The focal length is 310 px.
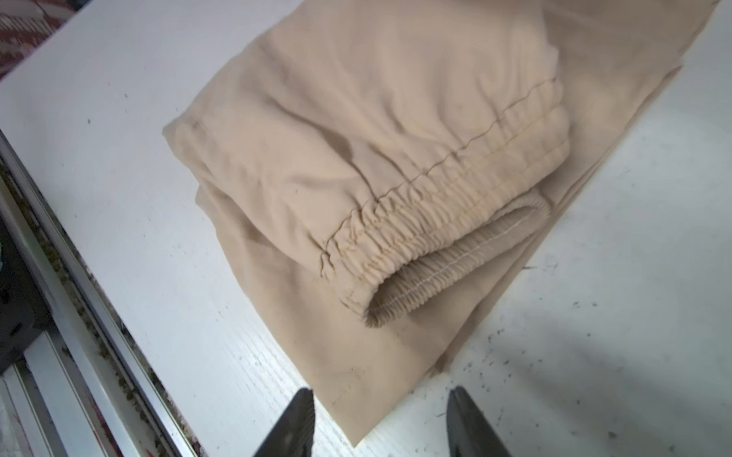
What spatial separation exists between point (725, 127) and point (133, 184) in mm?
450

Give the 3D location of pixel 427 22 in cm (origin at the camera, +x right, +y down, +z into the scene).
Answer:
(4.1, -12.7, 20.0)

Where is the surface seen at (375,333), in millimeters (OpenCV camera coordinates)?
(7, 60, 188)

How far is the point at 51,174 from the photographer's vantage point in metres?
0.323

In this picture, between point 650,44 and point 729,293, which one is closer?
point 729,293

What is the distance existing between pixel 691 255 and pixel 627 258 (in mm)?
32

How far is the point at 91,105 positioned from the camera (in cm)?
34.5

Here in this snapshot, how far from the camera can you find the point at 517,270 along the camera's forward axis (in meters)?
0.186

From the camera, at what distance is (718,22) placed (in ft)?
0.669

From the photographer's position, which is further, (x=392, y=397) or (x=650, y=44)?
(x=650, y=44)

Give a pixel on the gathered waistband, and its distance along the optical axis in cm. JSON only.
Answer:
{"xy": [442, 222], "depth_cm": 15.9}

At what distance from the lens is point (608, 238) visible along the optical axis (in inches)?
7.03

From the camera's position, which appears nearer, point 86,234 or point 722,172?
point 722,172

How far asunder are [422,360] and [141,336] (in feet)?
0.675

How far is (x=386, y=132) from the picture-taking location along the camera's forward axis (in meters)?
0.189

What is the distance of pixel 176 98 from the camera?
1.036 feet

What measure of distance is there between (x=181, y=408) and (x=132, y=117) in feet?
0.879

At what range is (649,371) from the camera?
0.506ft
